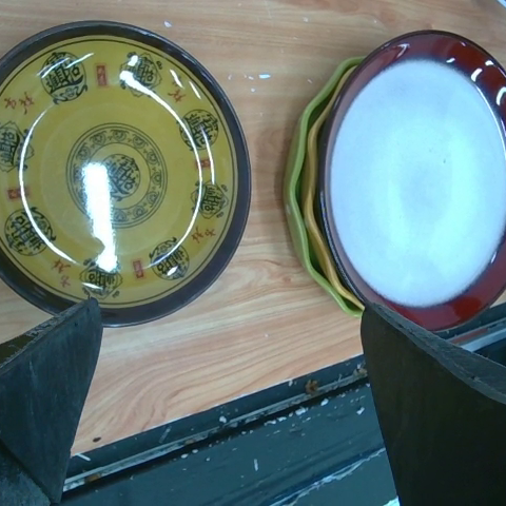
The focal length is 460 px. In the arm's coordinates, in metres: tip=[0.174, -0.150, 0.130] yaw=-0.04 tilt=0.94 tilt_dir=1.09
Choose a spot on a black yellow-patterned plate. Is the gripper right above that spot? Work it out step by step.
Black yellow-patterned plate: pixel (103, 174)
Going straight down, the gripper lands at: (125, 275)
Gap right in the picture: about -0.011 m
Gap up in the picture: about 0.054 m
Picture right, in the arm's axes = (cos(yaw), sin(yaw)) = (cos(-0.04), sin(-0.04)) = (0.999, -0.040)
Picture up, in the arm's axes = (-sin(yaw), cos(yaw)) = (0.040, 0.999)
Move = gap right * picture right + gap up * picture up = -0.011 * (0.999, -0.040) + 0.054 * (0.040, 0.999) = (-0.009, 0.054) m
Target = tip + move = (0.174, -0.150) + (-0.009, 0.054) = (0.165, -0.096) m
Distance to move = sqrt((-0.009)^2 + 0.054^2) = 0.055 m
Lined up (within 0.02 m)? 0.055 >= 0.02, so no
